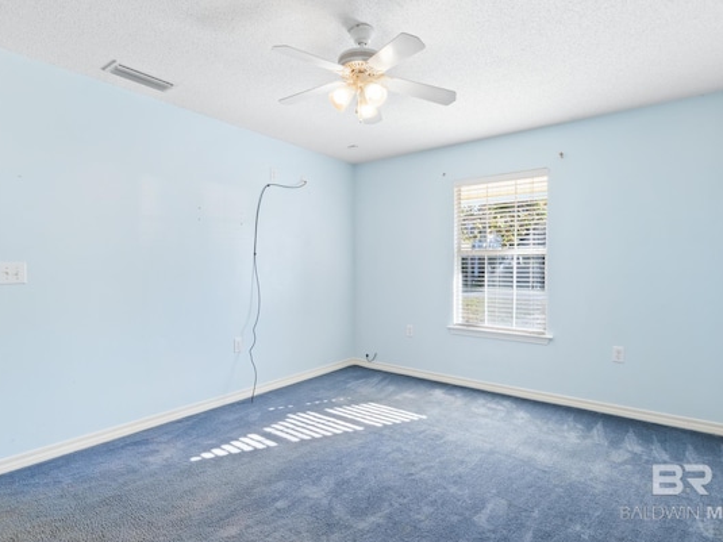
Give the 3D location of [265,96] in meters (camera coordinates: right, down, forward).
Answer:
(-0.69, -1.25, 2.97)

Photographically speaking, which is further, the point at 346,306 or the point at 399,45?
the point at 346,306

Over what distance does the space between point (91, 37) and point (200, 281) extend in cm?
178

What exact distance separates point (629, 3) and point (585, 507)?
2.39 metres

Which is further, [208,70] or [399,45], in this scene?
[208,70]

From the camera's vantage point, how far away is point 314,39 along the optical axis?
7.30 feet

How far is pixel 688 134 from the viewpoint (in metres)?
2.99

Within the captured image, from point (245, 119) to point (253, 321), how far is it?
175cm

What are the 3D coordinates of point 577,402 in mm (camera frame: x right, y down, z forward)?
(1782, 1080, 3479)

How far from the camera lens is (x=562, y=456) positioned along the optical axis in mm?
2608

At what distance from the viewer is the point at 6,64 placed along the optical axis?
7.76 feet

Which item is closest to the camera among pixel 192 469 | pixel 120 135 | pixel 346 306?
pixel 192 469

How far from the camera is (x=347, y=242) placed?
4.91m

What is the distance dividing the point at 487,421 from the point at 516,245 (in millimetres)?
1584

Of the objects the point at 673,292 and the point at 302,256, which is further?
the point at 302,256

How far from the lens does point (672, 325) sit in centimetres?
307

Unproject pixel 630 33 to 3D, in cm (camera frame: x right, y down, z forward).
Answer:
(139, -123, 216)

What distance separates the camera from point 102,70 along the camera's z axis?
2.60 metres

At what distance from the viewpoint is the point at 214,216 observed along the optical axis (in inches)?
137

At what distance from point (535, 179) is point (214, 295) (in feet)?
9.71

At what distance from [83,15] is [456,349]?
375 centimetres

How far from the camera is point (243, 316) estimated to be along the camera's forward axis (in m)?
3.72

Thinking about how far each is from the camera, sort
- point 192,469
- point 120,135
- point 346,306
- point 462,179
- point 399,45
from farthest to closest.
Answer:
point 346,306 → point 462,179 → point 120,135 → point 192,469 → point 399,45
